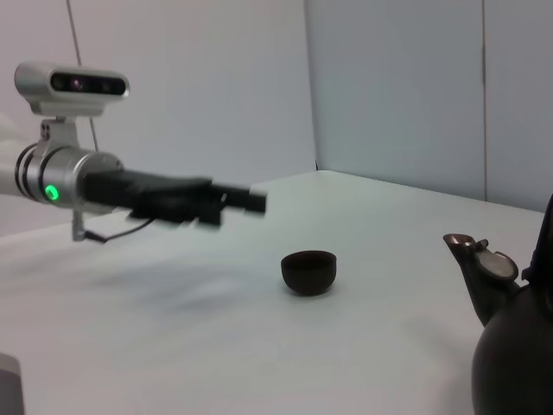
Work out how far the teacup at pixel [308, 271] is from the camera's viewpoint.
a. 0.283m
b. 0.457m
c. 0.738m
b. 0.457m
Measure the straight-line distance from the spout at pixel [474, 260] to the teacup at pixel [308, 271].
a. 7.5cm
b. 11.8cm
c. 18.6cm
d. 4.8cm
c. 18.6cm
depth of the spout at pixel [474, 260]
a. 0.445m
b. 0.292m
b. 0.292m
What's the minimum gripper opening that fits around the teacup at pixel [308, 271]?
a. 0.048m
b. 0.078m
a. 0.048m
